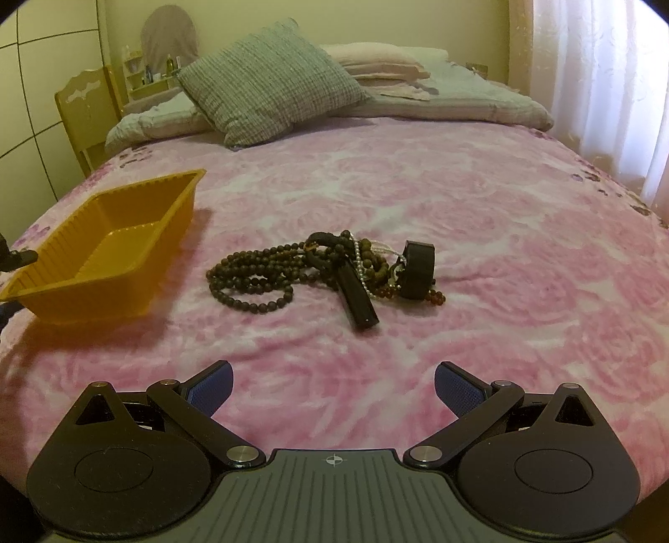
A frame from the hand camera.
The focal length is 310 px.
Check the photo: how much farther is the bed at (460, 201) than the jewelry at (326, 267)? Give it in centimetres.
About 14.5 cm.
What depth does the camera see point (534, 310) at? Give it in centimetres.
About 24.1 cm.
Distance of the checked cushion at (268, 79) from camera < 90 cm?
Yes.
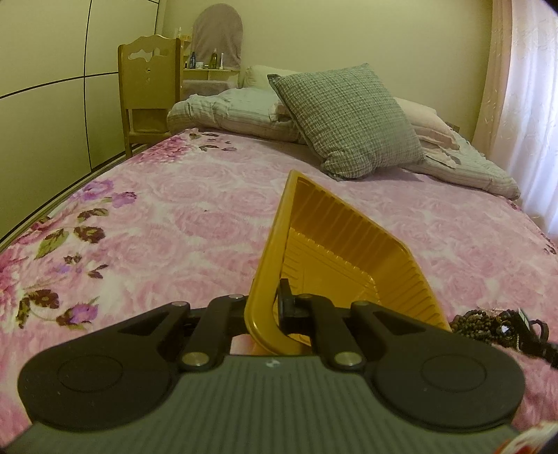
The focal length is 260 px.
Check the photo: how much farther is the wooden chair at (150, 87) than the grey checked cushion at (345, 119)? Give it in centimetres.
About 41.7 cm.
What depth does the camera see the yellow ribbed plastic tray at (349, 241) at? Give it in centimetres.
About 35.2 cm.
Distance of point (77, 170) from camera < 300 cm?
Yes.
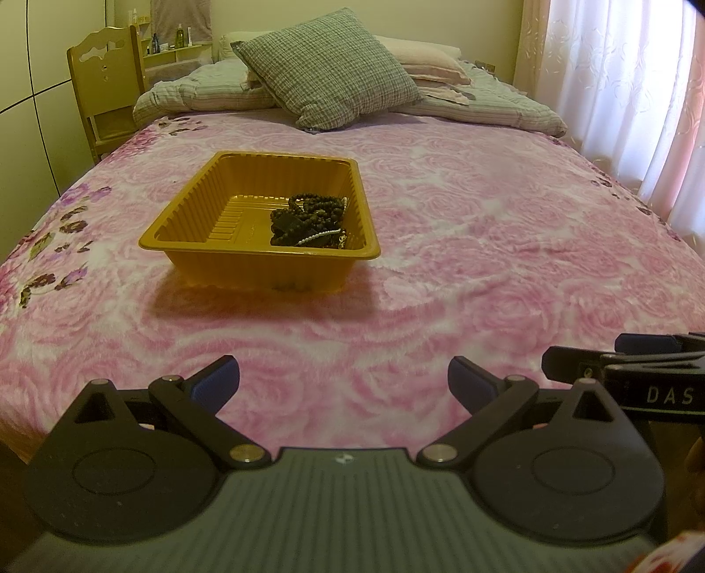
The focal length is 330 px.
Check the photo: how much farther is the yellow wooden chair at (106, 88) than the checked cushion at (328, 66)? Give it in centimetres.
About 22.9 cm.
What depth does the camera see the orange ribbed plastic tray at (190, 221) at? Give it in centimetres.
About 33.5 cm.
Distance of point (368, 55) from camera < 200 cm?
Yes.
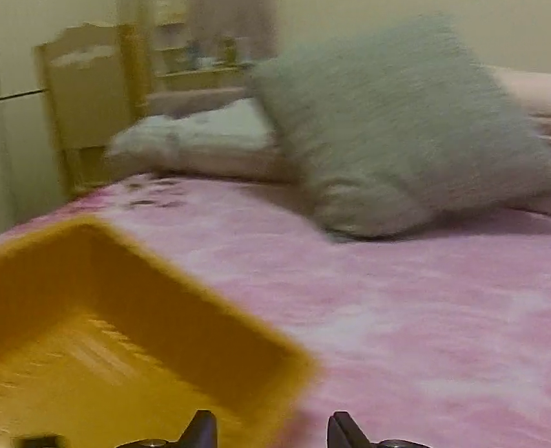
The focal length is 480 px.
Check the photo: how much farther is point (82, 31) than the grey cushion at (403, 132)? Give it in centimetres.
About 64.5 cm.
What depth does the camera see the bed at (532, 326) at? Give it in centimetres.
About 41.9 cm.
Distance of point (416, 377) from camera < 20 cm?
No.
